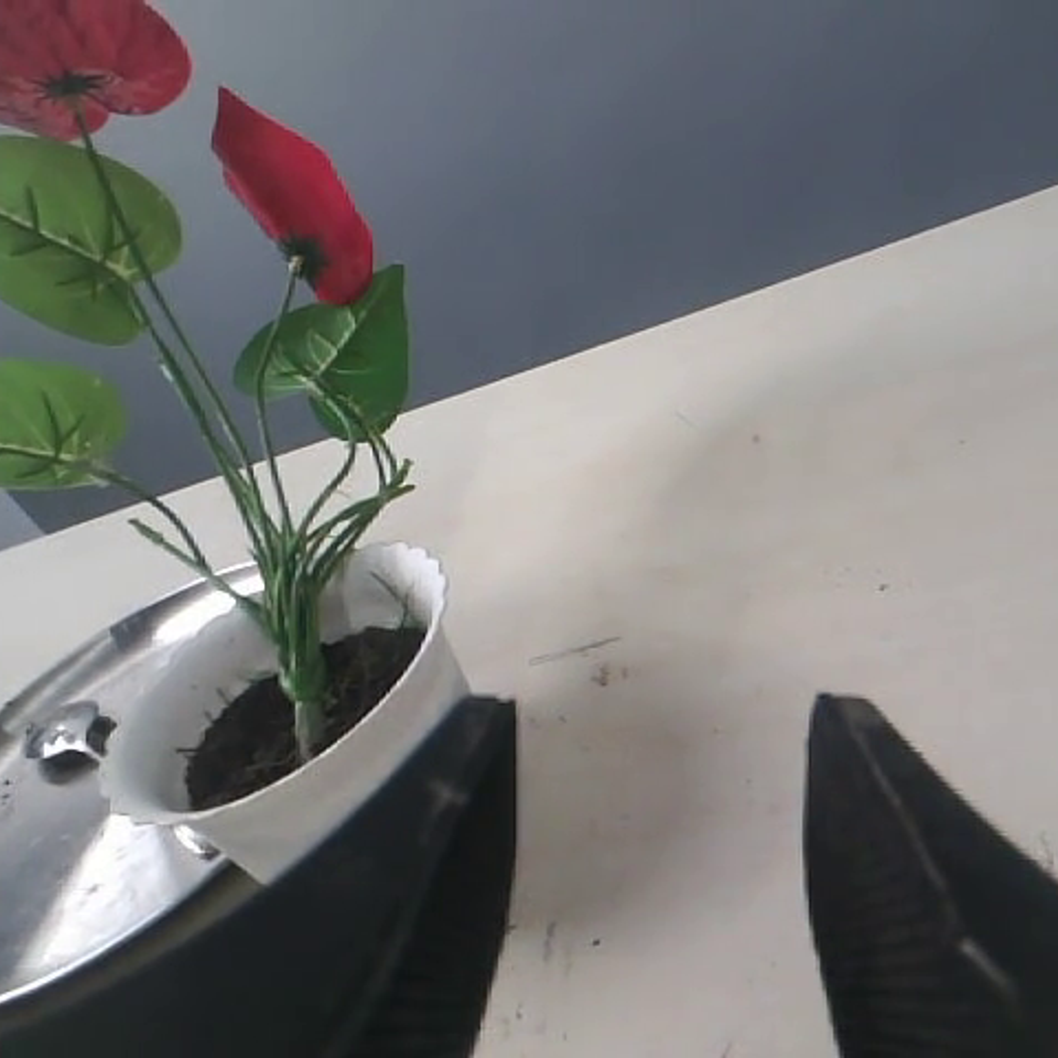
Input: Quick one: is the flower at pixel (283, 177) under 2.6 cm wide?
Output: no
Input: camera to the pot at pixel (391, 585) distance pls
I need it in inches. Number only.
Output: 15.9
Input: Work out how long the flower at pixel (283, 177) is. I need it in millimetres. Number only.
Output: 101
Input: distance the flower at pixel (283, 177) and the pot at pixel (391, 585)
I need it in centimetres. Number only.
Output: 20.5
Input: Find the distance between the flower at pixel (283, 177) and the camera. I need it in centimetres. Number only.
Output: 48.7
